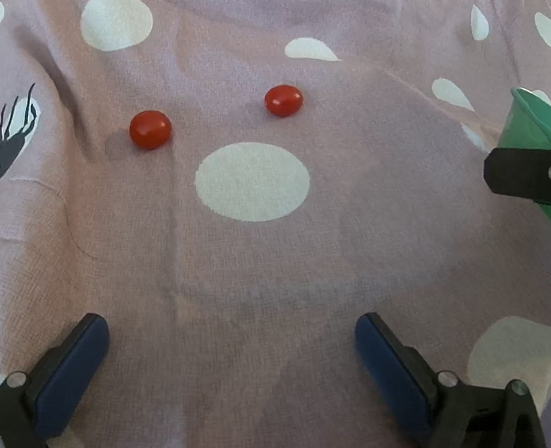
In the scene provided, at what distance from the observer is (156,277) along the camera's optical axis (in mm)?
124

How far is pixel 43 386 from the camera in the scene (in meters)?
0.053

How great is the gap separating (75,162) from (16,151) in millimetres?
43

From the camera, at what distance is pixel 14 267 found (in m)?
0.083

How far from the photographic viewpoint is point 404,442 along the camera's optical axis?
0.255ft

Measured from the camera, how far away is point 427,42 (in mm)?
306

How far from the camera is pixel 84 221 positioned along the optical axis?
134 mm

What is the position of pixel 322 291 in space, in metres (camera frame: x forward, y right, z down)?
(0.128, 0.021, 0.029)

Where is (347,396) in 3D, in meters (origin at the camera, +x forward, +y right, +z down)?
(0.096, 0.029, 0.064)

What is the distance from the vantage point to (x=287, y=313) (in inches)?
4.68

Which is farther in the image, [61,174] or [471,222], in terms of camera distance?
[471,222]

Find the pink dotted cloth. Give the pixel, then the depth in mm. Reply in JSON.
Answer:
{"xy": [234, 255], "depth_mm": 136}

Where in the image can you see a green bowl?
[543,130]

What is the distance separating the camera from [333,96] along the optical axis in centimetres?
23.7

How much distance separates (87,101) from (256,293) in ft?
0.564

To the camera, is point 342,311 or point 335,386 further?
point 342,311

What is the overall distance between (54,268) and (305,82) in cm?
23.1

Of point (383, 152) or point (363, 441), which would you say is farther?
point (383, 152)

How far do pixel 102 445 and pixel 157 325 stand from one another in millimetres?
55
